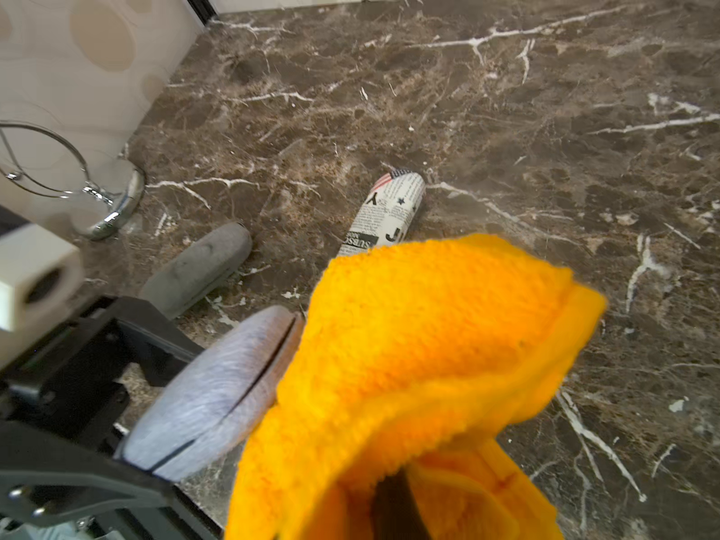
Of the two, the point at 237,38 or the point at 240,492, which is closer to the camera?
the point at 240,492

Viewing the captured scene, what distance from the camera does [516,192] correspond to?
0.323m

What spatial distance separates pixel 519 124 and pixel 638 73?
0.125m

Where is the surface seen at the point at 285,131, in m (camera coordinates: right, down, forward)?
(-0.114, -0.198, 0.461)

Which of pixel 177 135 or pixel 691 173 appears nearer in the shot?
pixel 691 173

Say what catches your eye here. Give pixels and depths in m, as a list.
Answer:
- dark grey eyeglass case [201,269]: 0.369 m

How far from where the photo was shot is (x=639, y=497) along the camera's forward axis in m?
0.219

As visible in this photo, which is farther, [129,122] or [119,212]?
[129,122]

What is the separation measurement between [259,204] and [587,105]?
40.7 cm

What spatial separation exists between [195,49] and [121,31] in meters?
0.133

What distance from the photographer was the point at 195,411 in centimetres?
11.6

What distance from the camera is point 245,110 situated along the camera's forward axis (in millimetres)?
512

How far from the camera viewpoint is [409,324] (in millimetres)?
72

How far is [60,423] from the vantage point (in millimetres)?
169

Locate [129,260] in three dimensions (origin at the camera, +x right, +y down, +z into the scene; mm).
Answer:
(-363, -14, 465)

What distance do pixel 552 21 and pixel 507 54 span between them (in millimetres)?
68

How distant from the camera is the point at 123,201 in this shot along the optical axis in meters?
0.501

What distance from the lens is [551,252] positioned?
292 mm
